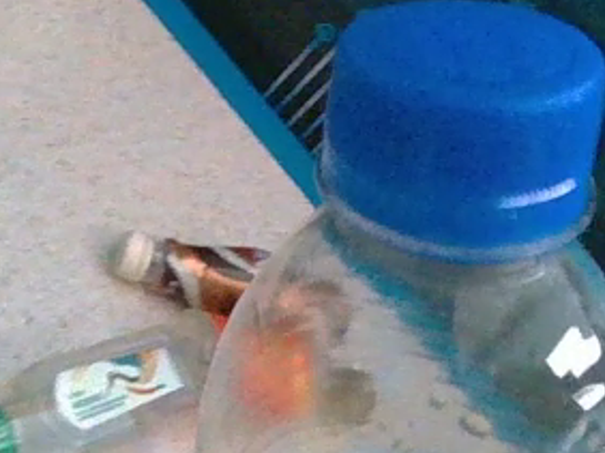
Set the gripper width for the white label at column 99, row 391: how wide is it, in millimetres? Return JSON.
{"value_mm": 29}
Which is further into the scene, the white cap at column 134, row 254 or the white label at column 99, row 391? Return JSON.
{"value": "white cap"}
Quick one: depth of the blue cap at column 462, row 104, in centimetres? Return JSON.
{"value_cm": 8.4}
